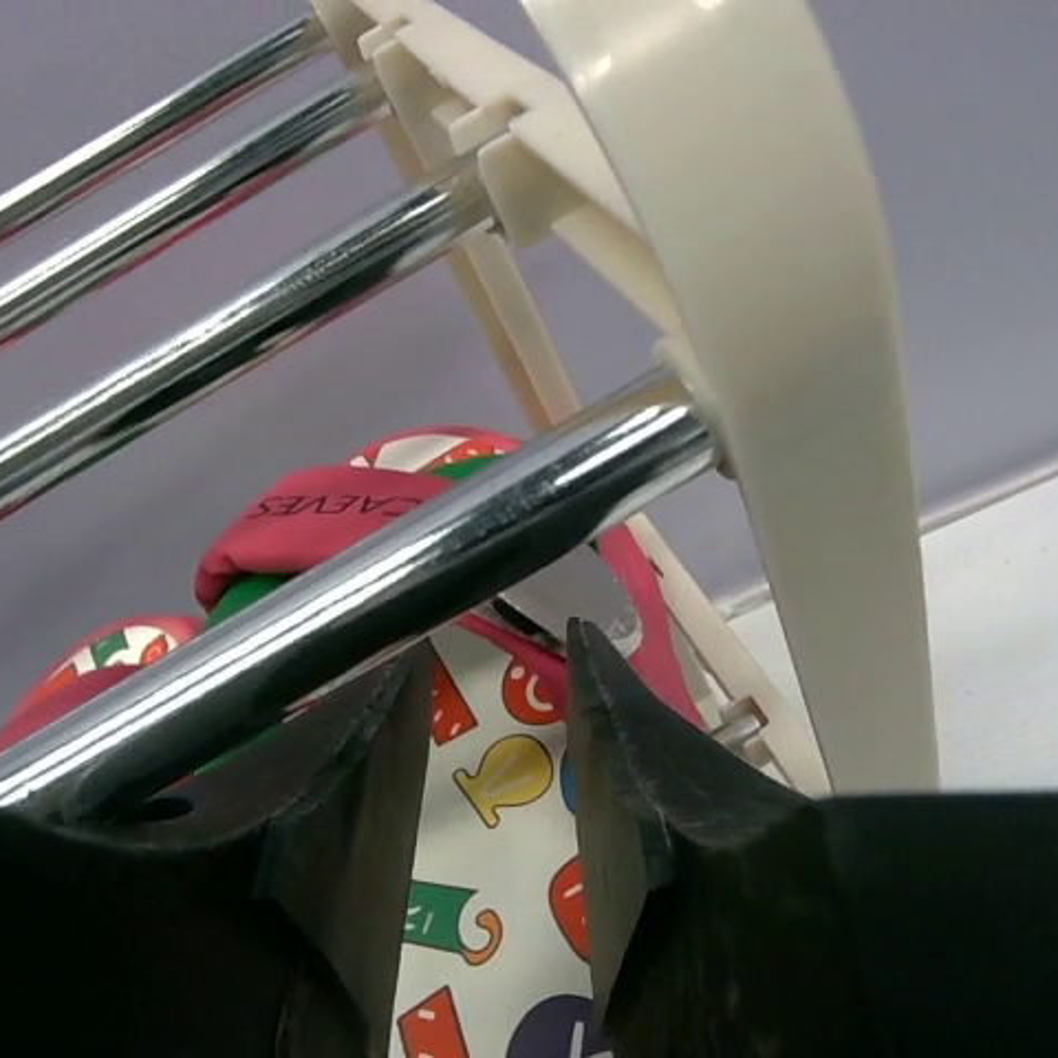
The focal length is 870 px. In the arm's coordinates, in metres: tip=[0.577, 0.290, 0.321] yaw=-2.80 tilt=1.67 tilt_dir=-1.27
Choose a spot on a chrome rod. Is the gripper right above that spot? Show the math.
Chrome rod: pixel (298, 42)
Where the gripper would land: below the image
Error right in the image ~ -0.016 m
Error up in the image ~ 0.120 m
Image right, in the arm's axes = (cos(yaw), sin(yaw)) = (cos(-2.80), sin(-2.80)) = (-0.942, -0.335)
Image up, in the arm's axes = (-sin(yaw), cos(yaw)) = (0.335, -0.942)
Move = error right * image right + error up * image up = -0.016 * (-0.942, -0.335) + 0.120 * (0.335, -0.942) = (0.055, -0.108) m
Target = tip + move = (0.577, 0.290) + (0.055, -0.108) = (0.632, 0.182) m
Distance to move = sqrt(0.055**2 + (-0.108)**2) = 0.121 m
Lined up (within 0.02 m)? 0.121 >= 0.02, so no
